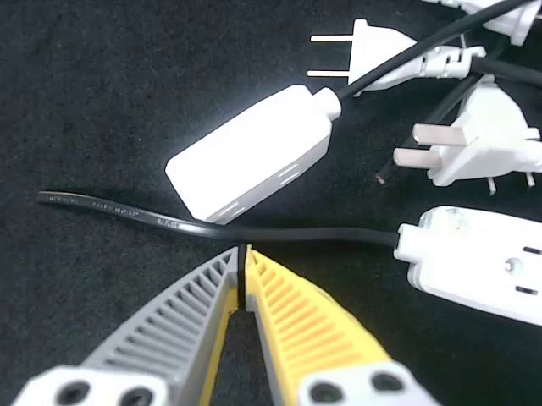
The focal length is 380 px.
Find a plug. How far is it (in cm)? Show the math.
Location: (475, 258)
Edge pixels: (464, 304), (485, 211)
Apparent span = √((485 − 464)² + (304 − 211)²) = 95 px
Physical span ≈ 2.9 cm
Distance = focal length × physical span / apparent span = 380 × 2.9 / 95 = 11.6 cm
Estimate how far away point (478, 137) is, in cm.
11.5
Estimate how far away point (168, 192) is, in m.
0.140
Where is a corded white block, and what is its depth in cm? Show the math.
Location: (252, 156)
Edge pixels: (183, 201), (338, 100)
Apparent span = √((338 − 183)² + (201 − 100)²) = 185 px
Physical span ≈ 5.6 cm
Distance = focal length × physical span / apparent span = 380 × 5.6 / 185 = 11.5 cm
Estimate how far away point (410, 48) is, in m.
0.122
